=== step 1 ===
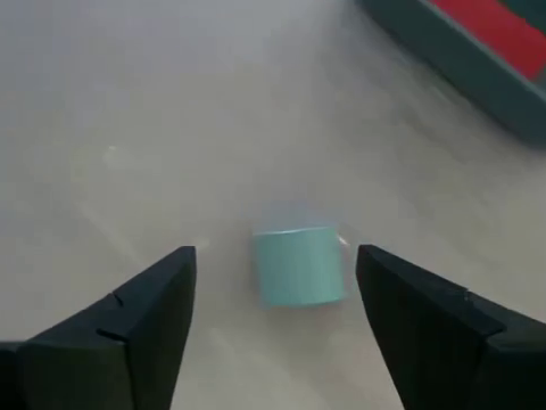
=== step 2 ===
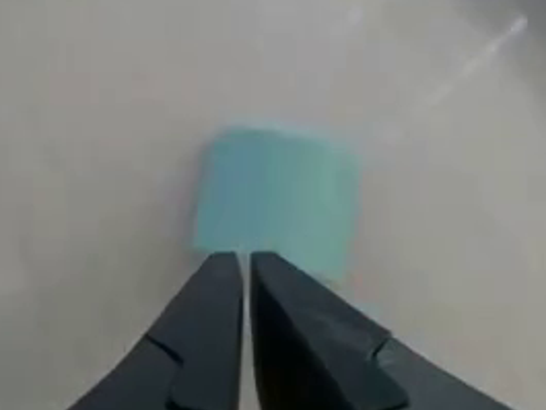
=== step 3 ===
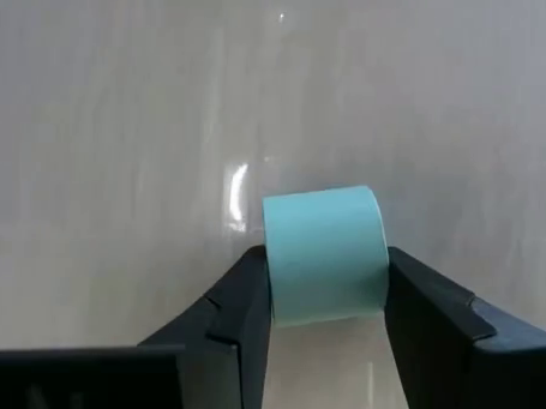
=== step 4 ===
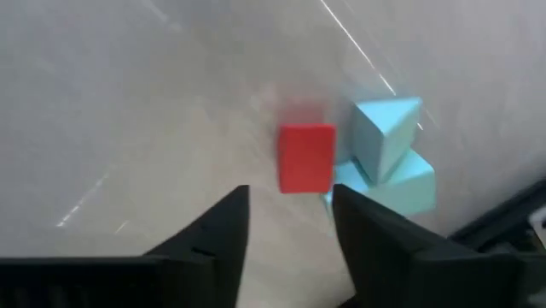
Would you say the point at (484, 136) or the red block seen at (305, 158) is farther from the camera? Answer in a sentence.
Between the point at (484, 136) and the red block seen at (305, 158), the one lying at greater depth is the point at (484, 136).
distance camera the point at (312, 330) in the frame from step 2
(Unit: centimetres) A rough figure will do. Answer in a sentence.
The image puts the point at (312, 330) in the frame from step 2 at a depth of 8 centimeters.
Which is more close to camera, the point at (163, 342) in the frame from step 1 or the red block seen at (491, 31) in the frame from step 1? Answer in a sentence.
Checking the point at (163, 342) in the frame from step 1 against the red block seen at (491, 31) in the frame from step 1, the one with less depth is the point at (163, 342) in the frame from step 1.
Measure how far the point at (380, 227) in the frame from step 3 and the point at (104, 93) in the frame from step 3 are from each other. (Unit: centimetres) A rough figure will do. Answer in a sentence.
From the point at (380, 227) in the frame from step 3 to the point at (104, 93) in the frame from step 3 it is 10 centimeters.
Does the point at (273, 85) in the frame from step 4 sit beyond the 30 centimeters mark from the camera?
No
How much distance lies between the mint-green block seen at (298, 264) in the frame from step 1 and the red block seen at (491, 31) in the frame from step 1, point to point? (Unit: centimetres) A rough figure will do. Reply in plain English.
Straight-line distance, the mint-green block seen at (298, 264) in the frame from step 1 to the red block seen at (491, 31) in the frame from step 1: 12 centimeters.
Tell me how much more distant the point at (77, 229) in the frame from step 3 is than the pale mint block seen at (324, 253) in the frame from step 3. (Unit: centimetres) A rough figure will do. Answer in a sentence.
The front-to-back separation from the pale mint block seen at (324, 253) in the frame from step 3 back to the point at (77, 229) in the frame from step 3 is 3 centimeters.
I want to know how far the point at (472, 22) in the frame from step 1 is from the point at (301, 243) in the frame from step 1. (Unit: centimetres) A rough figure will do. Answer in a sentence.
Measured point to point, the point at (472, 22) in the frame from step 1 and the point at (301, 243) in the frame from step 1 are 11 centimeters apart.
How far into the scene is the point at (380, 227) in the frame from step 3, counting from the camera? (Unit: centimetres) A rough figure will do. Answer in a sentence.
The estimated depth of the point at (380, 227) in the frame from step 3 from the camera is 10 centimeters.
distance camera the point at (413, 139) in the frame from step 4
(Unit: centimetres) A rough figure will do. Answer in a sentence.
Relative to the camera, the point at (413, 139) in the frame from step 4 sits at a depth of 17 centimeters.
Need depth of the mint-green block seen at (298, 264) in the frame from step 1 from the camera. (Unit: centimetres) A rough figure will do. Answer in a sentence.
The z-distance from the camera to the mint-green block seen at (298, 264) in the frame from step 1 is 16 centimeters.
